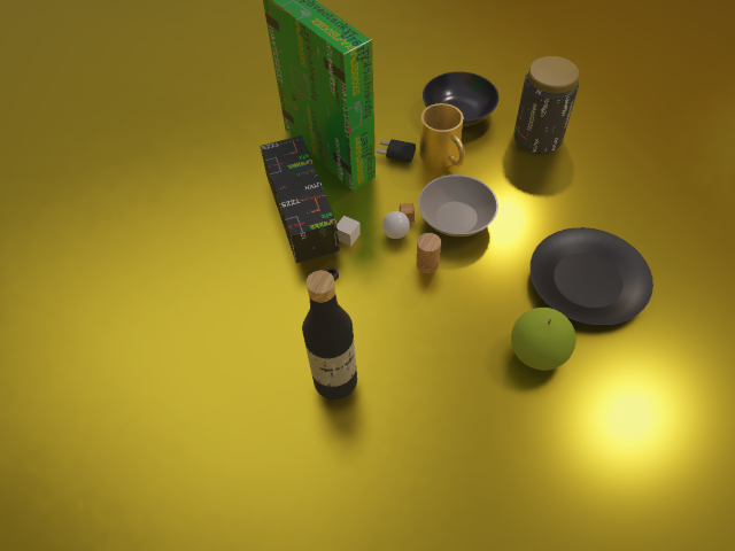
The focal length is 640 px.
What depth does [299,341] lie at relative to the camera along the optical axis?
35.77 inches

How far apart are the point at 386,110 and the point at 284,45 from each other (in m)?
0.27

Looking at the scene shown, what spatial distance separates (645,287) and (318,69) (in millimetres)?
569

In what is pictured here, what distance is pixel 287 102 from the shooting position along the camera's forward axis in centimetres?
108.7

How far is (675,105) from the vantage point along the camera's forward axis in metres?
1.17

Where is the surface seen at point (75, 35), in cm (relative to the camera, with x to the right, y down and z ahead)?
(-61.7, -50.8, 135.6)

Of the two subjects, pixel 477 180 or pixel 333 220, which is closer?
pixel 333 220

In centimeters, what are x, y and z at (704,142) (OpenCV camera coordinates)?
(58.5, -23.0, 111.5)

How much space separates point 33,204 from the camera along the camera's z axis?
1.08 meters

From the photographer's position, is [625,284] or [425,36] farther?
[425,36]

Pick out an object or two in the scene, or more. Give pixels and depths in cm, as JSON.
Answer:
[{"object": "box", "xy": [300, 199], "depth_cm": 97.4}, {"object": "ball", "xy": [395, 225], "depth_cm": 97.9}, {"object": "charger", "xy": [399, 150], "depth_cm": 109.4}, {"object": "bottle", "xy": [329, 339], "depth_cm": 73.5}]

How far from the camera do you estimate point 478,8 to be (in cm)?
137.0

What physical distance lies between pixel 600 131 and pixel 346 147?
18.48 inches

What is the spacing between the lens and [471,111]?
117.3 cm

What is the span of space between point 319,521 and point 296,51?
65.9cm

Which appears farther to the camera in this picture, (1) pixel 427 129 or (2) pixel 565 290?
(1) pixel 427 129

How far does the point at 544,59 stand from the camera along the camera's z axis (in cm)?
103.6

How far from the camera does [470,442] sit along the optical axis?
81.6 cm
